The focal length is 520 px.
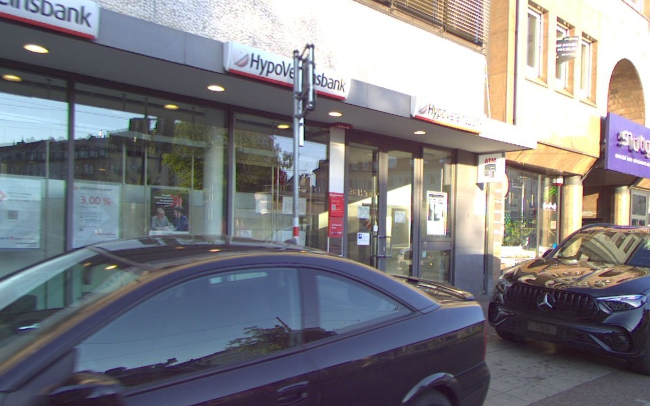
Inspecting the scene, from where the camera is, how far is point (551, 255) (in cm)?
711

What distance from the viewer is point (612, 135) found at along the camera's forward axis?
47.0ft

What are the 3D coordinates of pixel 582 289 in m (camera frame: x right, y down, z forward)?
(2.84, 0.91, 5.65)

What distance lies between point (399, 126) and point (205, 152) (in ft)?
11.1

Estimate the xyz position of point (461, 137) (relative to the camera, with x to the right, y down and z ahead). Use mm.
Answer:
(2636, -1199, 10102)

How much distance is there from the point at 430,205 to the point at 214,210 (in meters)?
4.84

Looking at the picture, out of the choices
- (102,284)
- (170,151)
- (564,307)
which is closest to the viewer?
(102,284)

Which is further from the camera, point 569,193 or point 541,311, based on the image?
point 569,193

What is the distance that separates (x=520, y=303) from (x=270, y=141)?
20.6ft

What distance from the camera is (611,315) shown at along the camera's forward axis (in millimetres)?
5445

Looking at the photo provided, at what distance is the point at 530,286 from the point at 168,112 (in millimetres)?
5952

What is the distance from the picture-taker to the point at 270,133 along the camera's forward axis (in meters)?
10.2

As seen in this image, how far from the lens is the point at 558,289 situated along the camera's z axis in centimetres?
580

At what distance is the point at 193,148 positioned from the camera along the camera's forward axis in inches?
312

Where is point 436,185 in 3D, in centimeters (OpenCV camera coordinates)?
(255, -37, 1191)

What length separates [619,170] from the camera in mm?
17289

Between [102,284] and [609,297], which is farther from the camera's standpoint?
[609,297]

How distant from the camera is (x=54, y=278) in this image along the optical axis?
96.1 inches

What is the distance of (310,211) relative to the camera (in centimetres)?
922

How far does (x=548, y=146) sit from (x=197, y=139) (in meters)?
9.08

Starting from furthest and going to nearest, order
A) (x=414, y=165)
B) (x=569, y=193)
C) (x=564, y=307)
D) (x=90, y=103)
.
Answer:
(x=569, y=193) → (x=414, y=165) → (x=90, y=103) → (x=564, y=307)

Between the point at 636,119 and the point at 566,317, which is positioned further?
the point at 636,119

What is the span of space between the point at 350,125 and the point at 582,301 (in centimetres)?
464
